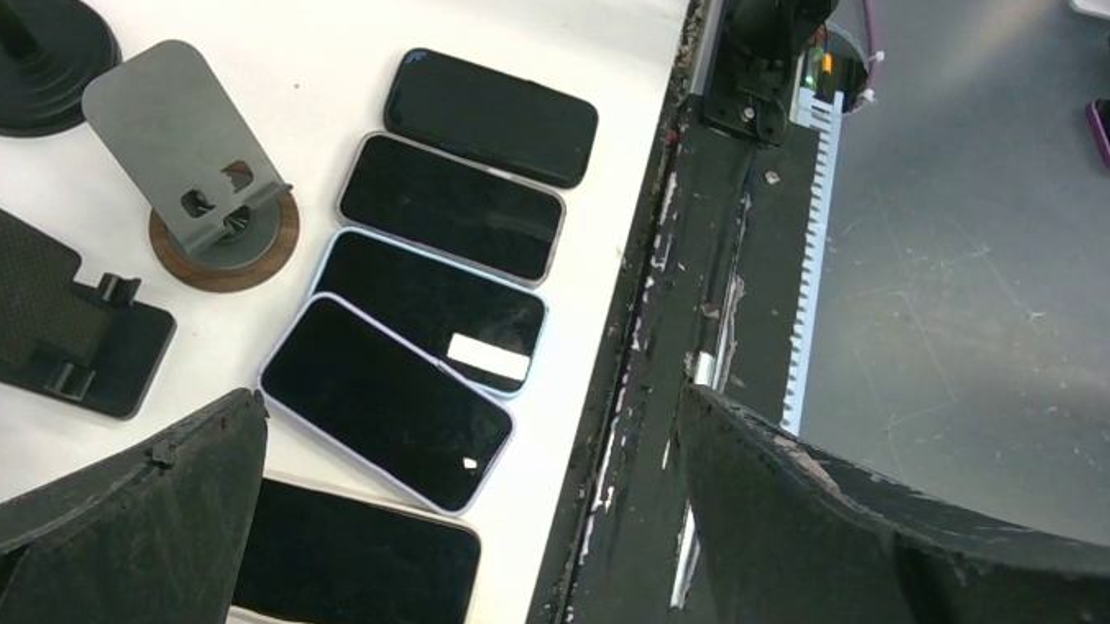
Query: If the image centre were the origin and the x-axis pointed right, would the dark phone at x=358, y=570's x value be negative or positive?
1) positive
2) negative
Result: 2)
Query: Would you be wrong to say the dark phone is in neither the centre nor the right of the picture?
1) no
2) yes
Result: 1)
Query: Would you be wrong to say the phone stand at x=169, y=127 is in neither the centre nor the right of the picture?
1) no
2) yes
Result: 1)
